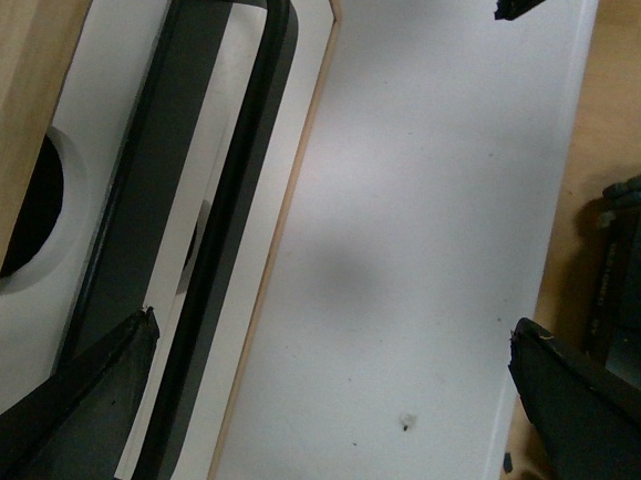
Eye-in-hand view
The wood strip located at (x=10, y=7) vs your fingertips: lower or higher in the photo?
In the photo, the wood strip located at (x=10, y=7) appears higher than the fingertips.
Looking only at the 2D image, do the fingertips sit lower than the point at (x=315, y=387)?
No.
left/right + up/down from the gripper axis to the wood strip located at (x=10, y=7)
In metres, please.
Move the gripper 0.065 metres left and 0.063 metres up.
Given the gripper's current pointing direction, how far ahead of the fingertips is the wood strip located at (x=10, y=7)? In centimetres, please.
2.1 centimetres in the pointing direction.
